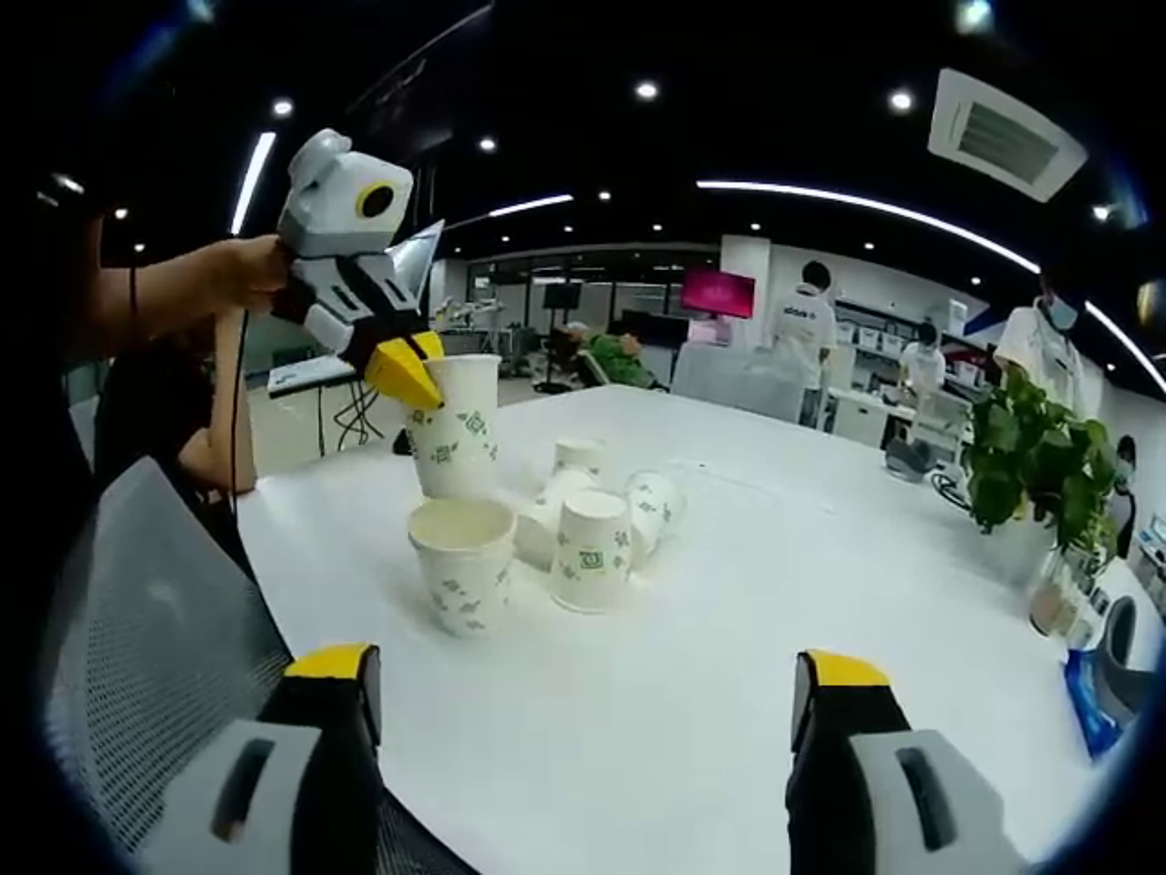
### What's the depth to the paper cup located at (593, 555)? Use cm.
Close to 28.4 centimeters.

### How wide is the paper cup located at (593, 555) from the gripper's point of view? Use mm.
roughly 58 millimeters

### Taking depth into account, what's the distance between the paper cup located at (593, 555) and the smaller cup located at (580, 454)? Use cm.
~15.2 centimeters

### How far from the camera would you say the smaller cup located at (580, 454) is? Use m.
About 0.412 meters.

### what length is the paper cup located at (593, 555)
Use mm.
I'd say 98 millimeters.

